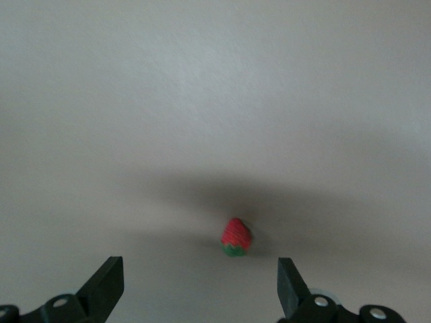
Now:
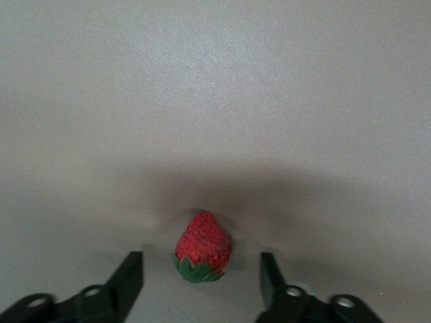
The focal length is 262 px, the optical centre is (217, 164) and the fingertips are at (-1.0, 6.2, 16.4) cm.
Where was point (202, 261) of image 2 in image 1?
[238, 245]
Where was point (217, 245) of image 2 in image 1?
[245, 236]
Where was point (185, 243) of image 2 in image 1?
[227, 235]
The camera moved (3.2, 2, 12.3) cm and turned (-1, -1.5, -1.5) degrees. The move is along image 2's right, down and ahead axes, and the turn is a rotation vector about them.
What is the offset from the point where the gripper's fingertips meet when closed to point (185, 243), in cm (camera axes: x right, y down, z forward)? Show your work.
Same point in image 1: (227, 235)
Lens distortion: small
Corrected for the turn = (227, 235) rotated by (1, 1.5, 1.5) degrees = (232, 231)
Disparity in x = 232 - 185 = 47 px
Pixels from centre = 232 - 217 = 15 px
Depth = (focal length · move right - pixels from centre · move ahead) / disparity = (262 · 3.2 - 15 · 12.3) / 47 = (838.4 - 184.5) / 47 = 653.9 / 47 = 13.9 cm
Right of the camera = (x - centre x) · depth / focal length = (185 - 217) · 13.9 / 262 = -1.7 cm
Down from the camera = (y - centre y) · depth / focal length = (243 - 164) · 13.9 / 262 = 4.2 cm
From the fingertips = (right, down, depth) - fingertips = (-1.7, 4.2, 13.9) - (-1.0, 6.2, 16.4) = (-0.7, -2.0, -2.5) cm
Between the fingers? no
